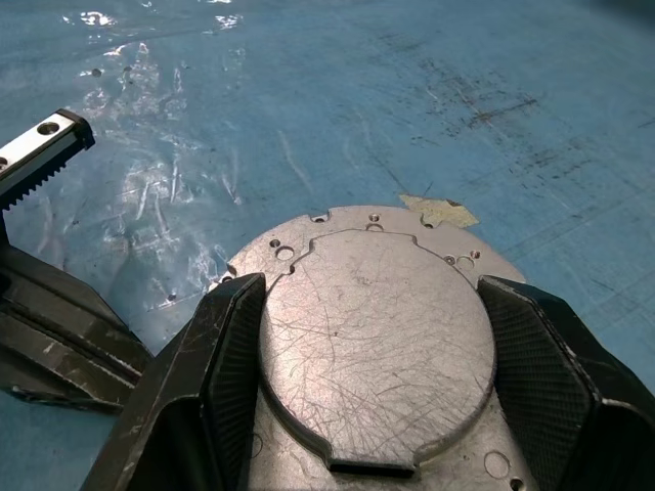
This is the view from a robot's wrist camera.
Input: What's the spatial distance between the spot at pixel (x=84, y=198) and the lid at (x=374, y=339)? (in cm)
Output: 15.3 centimeters
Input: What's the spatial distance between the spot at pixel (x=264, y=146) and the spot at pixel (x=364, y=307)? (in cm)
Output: 13.6 centimeters
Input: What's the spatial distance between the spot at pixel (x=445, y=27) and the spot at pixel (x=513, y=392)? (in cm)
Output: 30.4 centimeters
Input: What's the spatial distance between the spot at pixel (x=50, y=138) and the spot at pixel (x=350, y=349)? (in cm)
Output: 12.0 centimeters
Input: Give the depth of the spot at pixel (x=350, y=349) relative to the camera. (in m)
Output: 0.089 meters
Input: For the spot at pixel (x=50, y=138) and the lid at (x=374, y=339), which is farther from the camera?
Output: the spot at pixel (x=50, y=138)
